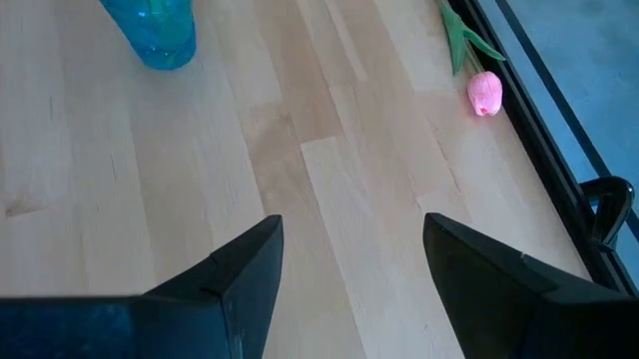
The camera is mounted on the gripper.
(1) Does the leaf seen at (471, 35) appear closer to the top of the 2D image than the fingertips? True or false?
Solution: true
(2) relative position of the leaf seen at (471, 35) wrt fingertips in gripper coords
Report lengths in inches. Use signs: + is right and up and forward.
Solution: +6.5, +3.2, +12.3
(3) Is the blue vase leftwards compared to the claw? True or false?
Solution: true
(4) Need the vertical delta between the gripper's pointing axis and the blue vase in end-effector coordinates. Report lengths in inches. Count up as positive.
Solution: +3.2
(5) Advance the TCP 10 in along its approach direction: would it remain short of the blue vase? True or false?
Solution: false
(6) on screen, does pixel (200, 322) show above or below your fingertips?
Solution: below
